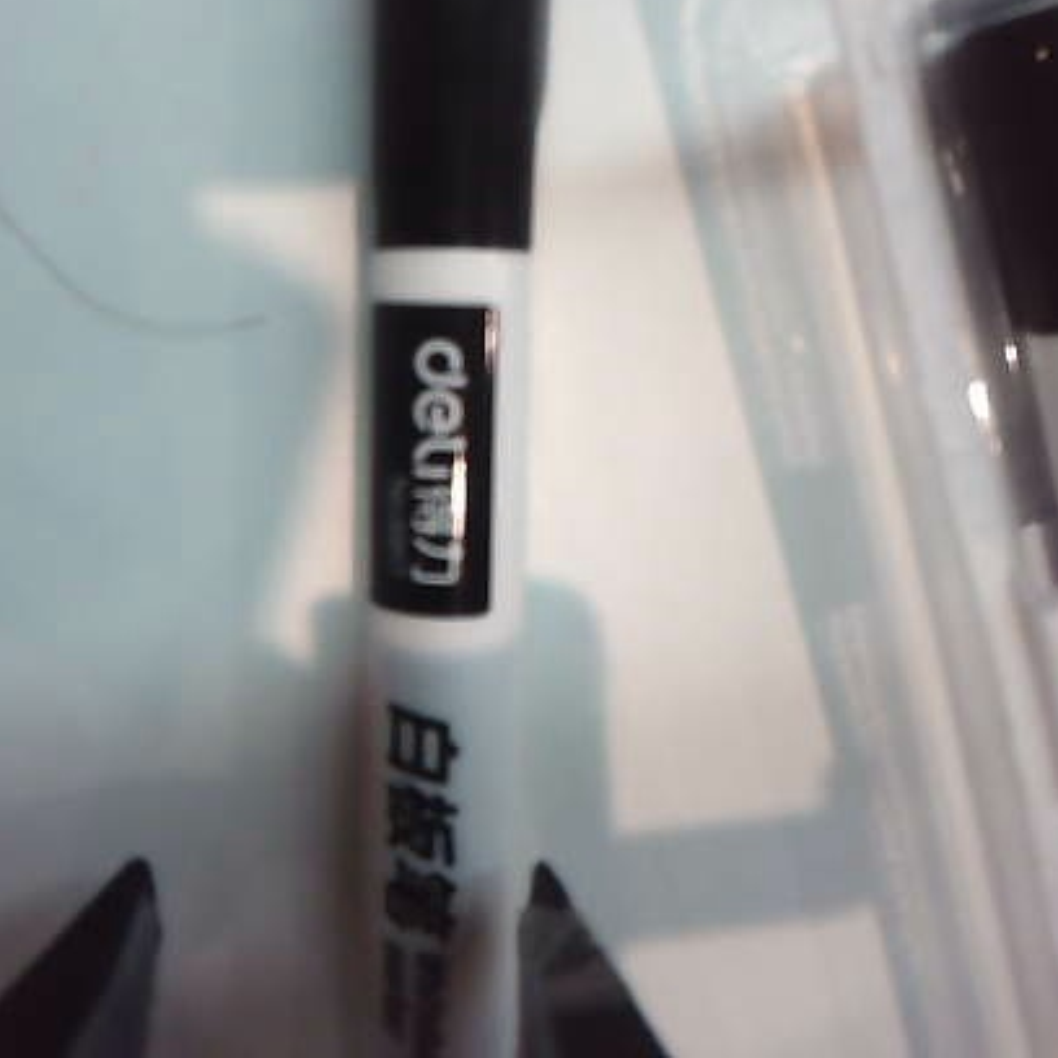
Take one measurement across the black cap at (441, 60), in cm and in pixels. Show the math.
True size ≈ 1.5 cm
Edges: (375, 59), (543, 63)
Apparent size = √((543 - 375)² + (63 - 59)²) = 168 px
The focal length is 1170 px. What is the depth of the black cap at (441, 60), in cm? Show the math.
Depth = focal length · true size / apparent size = 1170 · 1.5 / 168 = 10.4 cm
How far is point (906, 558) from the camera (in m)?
0.128
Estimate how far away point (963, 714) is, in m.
0.132
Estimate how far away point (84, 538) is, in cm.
11.0
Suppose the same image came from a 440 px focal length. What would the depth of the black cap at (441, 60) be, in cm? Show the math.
Depth = focal length · true size / apparent size = 440 · 1.5 / 168 = 3.9 cm
